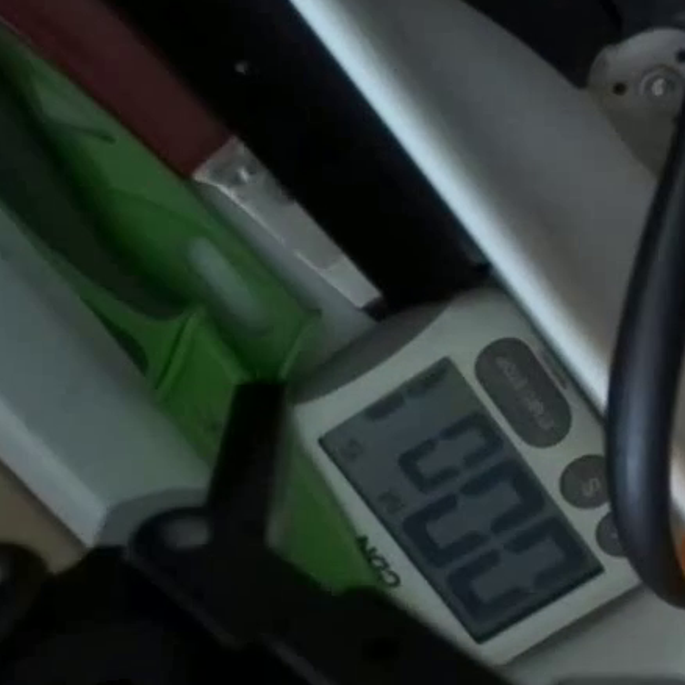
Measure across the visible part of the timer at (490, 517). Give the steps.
True size ≈ 8.1 cm
Opposite edges: (362, 337), (568, 627)
Apparent size = √((568 − 362)² + (627 − 337)²) = 356 px
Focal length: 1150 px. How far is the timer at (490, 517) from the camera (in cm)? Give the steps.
Depth = focal length × true size / apparent size = 1150 × 8.1 / 356 = 26.2 cm
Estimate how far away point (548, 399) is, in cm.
24.0
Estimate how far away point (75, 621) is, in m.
0.11
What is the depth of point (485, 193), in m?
0.21
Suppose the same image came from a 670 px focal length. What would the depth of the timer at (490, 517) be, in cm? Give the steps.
Depth = focal length × true size / apparent size = 670 × 8.1 / 356 = 15.2 cm
